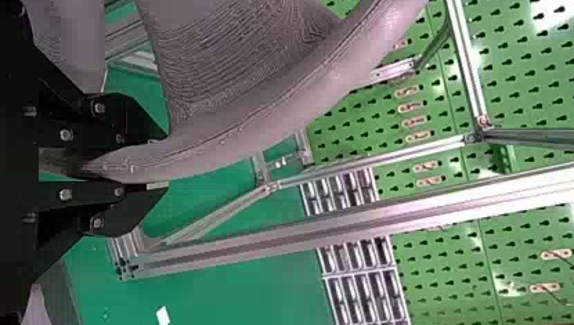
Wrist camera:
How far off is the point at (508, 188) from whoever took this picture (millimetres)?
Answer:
approximately 180 millimetres
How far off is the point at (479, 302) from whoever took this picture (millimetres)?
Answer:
approximately 966 millimetres
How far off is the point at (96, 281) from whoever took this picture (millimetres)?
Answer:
approximately 246 millimetres
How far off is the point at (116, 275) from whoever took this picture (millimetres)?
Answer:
approximately 265 millimetres
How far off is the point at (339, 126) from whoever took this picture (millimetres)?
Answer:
approximately 1020 millimetres
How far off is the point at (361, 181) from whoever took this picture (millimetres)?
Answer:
approximately 861 millimetres
